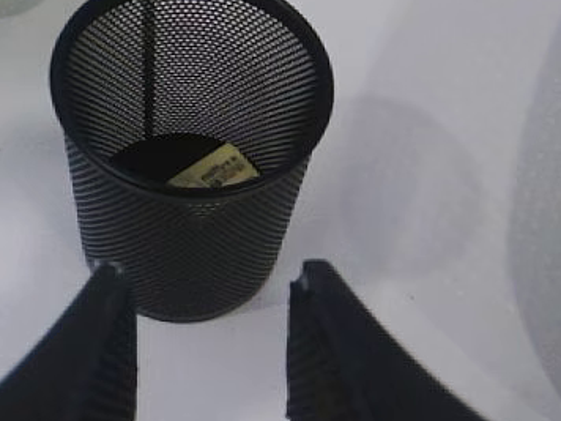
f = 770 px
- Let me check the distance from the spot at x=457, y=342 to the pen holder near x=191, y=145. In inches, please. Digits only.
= 5.1
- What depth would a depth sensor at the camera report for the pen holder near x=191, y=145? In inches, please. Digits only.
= 12.6
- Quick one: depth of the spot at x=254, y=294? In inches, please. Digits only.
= 11.8
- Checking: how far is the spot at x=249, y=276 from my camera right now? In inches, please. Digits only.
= 10.9
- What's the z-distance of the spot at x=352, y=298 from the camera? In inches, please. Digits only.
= 4.2
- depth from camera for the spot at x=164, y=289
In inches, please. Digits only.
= 10.4
